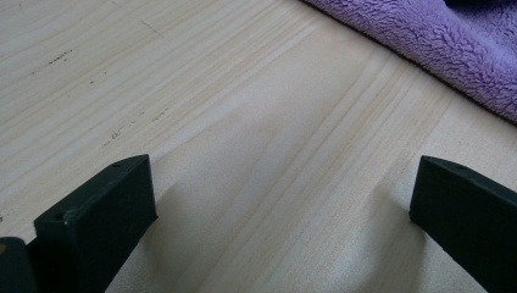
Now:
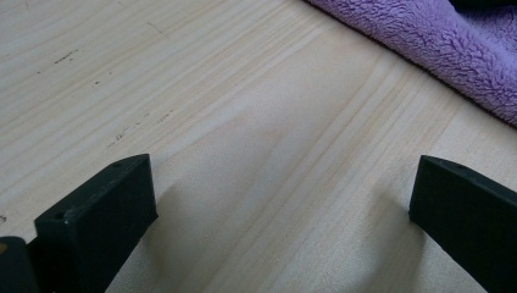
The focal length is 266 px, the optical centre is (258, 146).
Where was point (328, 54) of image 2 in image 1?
[322, 50]
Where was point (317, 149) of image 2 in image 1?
[312, 144]
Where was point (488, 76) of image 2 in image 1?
[479, 69]
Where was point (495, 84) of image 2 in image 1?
[486, 77]
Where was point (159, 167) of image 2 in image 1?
[155, 165]
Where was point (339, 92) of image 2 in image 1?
[333, 87]
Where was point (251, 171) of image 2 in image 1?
[247, 167]
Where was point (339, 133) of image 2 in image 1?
[333, 128]
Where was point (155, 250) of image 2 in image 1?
[152, 247]
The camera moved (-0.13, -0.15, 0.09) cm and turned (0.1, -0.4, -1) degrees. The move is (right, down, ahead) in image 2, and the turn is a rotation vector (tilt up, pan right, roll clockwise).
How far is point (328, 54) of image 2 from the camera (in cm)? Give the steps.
In image 1: (322, 50)
Lens distortion: small
With the camera's turn undone = (322, 50) rotated by (-0.1, 0.4, 1) degrees = (326, 52)
Shift in x = 326 - 328 = -2 px, too small to triangulate
Depth ≈ 13.3 cm
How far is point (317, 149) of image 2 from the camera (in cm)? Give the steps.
In image 1: (312, 144)
Lens distortion: small
With the camera's turn undone = (312, 144) rotated by (-0.1, 0.4, 1) degrees = (314, 145)
Shift in y = 145 - 149 = -4 px, too small to triangulate
Depth ≈ 11.0 cm
